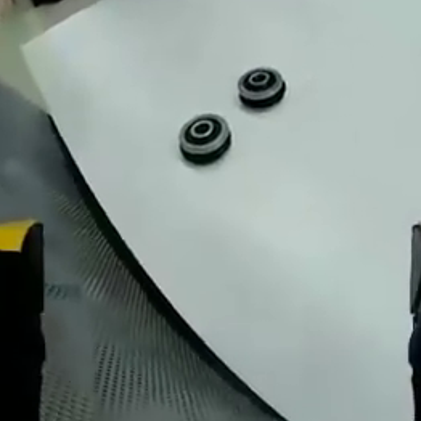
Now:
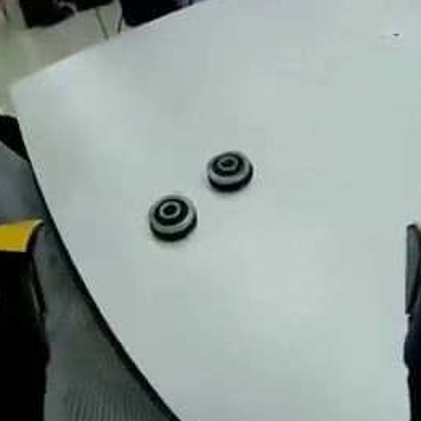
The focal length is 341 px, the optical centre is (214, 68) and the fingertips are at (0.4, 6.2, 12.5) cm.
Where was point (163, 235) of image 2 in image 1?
[194, 157]
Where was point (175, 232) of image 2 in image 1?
[208, 153]
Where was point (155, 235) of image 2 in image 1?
[186, 157]
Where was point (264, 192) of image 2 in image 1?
[296, 110]
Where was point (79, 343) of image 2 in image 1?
[106, 287]
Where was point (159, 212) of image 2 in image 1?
[190, 132]
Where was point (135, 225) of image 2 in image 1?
[164, 147]
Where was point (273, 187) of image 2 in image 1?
[304, 106]
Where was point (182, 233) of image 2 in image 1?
[215, 154]
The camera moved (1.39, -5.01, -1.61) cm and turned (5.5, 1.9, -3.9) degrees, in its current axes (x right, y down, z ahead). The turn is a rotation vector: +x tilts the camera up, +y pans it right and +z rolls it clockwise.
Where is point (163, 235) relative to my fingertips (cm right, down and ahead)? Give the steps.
In image 1: (194, 157)
Lens distortion: too large to triangulate
Estimated depth ≈ 27.1 cm
Right of the camera ≈ -4.5 cm
Down from the camera ≈ 14.7 cm
From the fingertips = (right, down, depth) - fingertips = (-4.5, 14.7, 27.1) - (0.4, 6.2, 12.5) = (-4.9, 8.5, 14.6) cm
Would the fingertips close on that exact spot? no
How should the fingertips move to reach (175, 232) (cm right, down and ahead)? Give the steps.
In image 1: (208, 153)
Lens distortion: too large to triangulate
Estimated depth ≈ 26.7 cm
Right of the camera ≈ -3.3 cm
Down from the camera ≈ 14.1 cm
From the fingertips = (right, down, depth) - fingertips = (-3.3, 14.1, 26.7) - (0.4, 6.2, 12.5) = (-3.7, 7.9, 14.2) cm
Would the fingertips close on that exact spot? no
